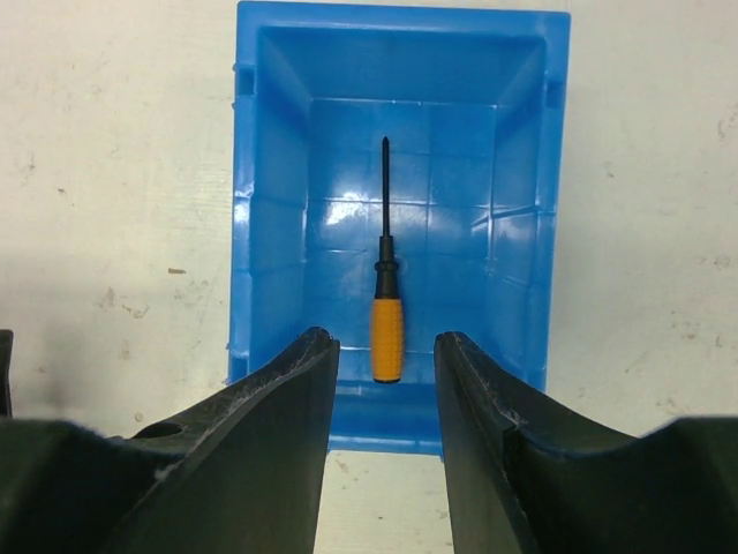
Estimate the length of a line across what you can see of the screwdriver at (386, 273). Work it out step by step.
Physical size ≈ 16.2 cm
Edge pixels: (386, 137), (386, 382)
Apparent size = 382 - 137 = 245 px
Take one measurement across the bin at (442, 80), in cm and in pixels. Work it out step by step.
Physical size ≈ 14.8 cm
Edge pixels: (234, 223), (553, 235)
Apparent size = sqrt((553 - 234)^2 + (235 - 223)^2) = 319 px
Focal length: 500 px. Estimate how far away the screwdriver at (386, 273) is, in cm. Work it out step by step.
Distance from the camera = focal length * physical size / apparent size = 500 * 16.2 / 245 = 33.1 cm
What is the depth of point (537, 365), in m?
0.237
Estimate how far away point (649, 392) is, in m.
0.349
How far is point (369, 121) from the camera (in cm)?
33.7
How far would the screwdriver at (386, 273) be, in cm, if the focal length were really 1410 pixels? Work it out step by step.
Distance from the camera = focal length * physical size / apparent size = 1410 * 16.2 / 245 = 93.2 cm
